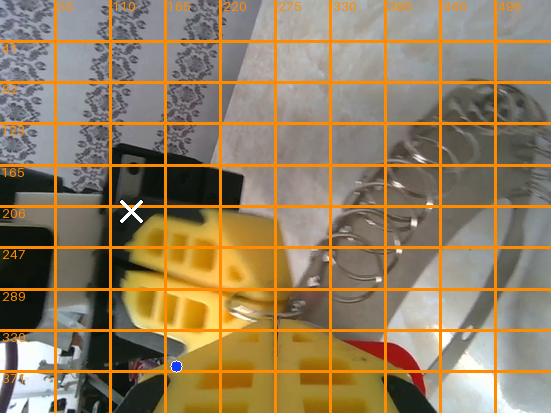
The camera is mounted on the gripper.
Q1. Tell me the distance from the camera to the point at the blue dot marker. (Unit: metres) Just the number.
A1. 0.068

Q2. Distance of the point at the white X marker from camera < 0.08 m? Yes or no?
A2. No.

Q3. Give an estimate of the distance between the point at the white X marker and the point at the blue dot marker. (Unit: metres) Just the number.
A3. 0.084

